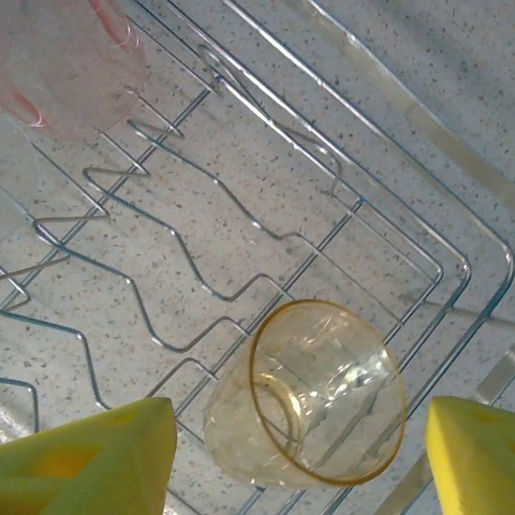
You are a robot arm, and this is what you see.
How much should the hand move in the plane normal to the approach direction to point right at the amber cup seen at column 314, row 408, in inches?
right 0.4, down 4.4

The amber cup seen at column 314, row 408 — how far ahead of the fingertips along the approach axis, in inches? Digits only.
4.5

